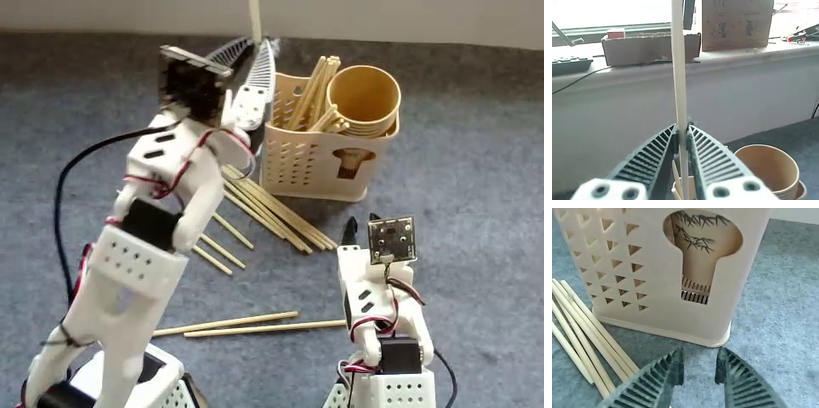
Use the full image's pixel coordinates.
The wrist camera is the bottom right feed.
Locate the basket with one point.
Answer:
(652, 254)

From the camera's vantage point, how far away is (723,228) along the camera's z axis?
13.6 cm

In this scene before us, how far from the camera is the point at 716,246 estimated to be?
14.7 cm

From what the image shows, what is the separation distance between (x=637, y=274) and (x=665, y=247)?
0.130 ft

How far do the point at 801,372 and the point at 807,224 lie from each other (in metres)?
0.31

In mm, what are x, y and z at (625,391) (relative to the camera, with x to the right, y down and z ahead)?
(-23, 32, 90)

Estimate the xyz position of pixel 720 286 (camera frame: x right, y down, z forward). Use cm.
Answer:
(2.5, -1.6, 16.7)

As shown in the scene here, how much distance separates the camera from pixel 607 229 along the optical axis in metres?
0.16

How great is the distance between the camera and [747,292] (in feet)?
0.92

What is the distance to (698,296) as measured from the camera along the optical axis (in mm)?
187

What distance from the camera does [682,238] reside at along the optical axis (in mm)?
152

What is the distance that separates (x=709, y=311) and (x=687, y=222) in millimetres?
77

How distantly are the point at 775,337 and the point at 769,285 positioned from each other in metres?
0.08

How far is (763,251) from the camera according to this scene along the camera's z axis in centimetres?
34.0

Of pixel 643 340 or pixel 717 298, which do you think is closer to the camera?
pixel 717 298

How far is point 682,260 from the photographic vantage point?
0.526 feet

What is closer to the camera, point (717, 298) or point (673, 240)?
point (673, 240)

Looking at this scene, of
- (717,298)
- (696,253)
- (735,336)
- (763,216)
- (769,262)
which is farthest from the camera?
(769,262)
